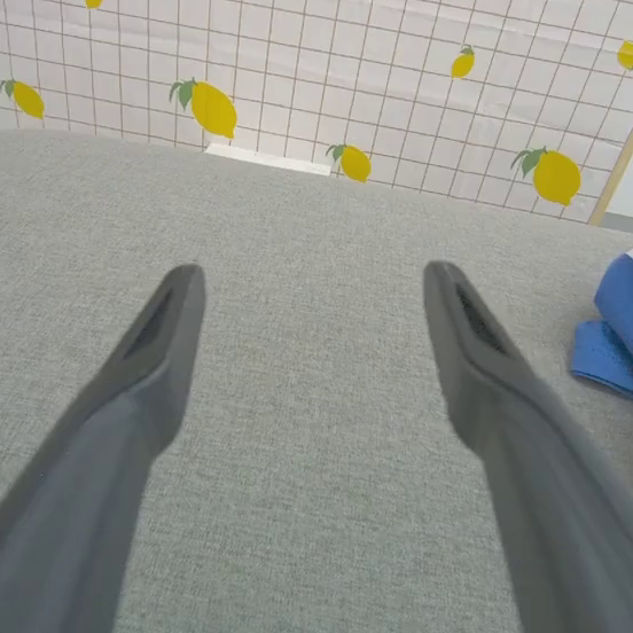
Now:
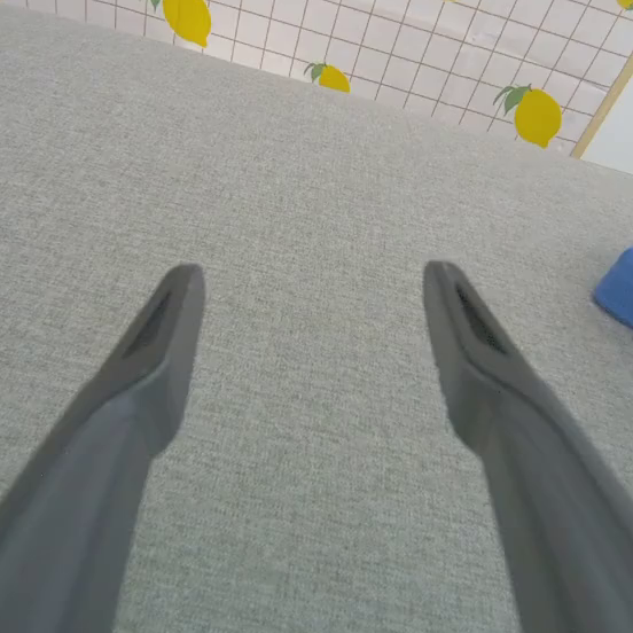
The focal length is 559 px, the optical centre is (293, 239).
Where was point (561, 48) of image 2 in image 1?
[571, 111]
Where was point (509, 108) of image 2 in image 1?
[527, 170]
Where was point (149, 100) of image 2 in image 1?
[188, 213]
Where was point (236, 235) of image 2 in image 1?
[274, 337]
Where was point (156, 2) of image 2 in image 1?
[185, 103]
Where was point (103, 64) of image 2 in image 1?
[146, 183]
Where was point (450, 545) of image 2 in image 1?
[488, 623]
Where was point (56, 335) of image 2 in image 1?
hidden
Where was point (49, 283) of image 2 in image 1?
hidden
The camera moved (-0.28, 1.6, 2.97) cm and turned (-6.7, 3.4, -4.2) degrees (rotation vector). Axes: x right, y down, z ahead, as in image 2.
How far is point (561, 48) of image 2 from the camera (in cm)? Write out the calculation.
In image 1: (571, 111)
Lens distortion: small
Without the rotation = (571, 111) rotated by (6.7, -3.4, 4.2) degrees = (550, 65)
Disparity in y = 65 - 48 = 17 px
Pixels from centre = 65 - 239 = -174 px
Depth = (focal length * move down - pixels from centre * move ahead) / disparity = (559 * 1.6 - (-174) * 2.97) / 17 = (894.4 - (-516.78)) / 17 = 1411.18 / 17 = 83.0 cm
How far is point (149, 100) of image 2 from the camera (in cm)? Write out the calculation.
In image 1: (188, 213)
Lens distortion: small
Without the rotation = (188, 213) rotated by (6.7, -3.4, 4.2) degrees = (156, 137)
Disparity in y = 137 - 100 = 37 px
Pixels from centre = 137 - 239 = -102 px
Depth = (focal length * move down - pixels from centre * move ahead) / disparity = (559 * 1.6 - (-102) * 2.97) / 37 = (894.4 - (-302.94)) / 37 = 1197.34 / 37 = 32.4 cm
